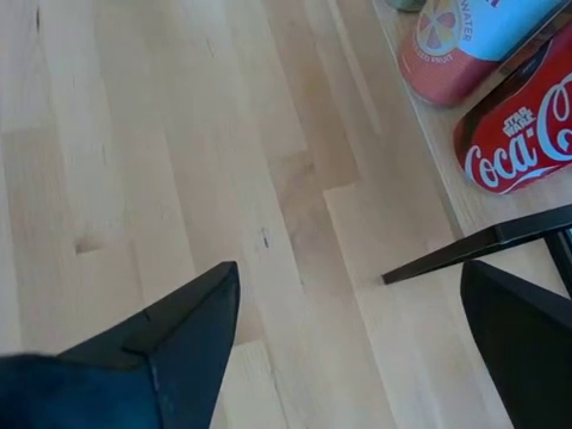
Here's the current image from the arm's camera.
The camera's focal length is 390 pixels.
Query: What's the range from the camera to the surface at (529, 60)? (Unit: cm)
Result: 19.6 cm
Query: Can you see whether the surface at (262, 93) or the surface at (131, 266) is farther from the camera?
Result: The surface at (262, 93)
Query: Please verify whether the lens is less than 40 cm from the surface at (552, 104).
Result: Yes
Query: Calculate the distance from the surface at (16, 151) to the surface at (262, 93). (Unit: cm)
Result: 24.1 cm
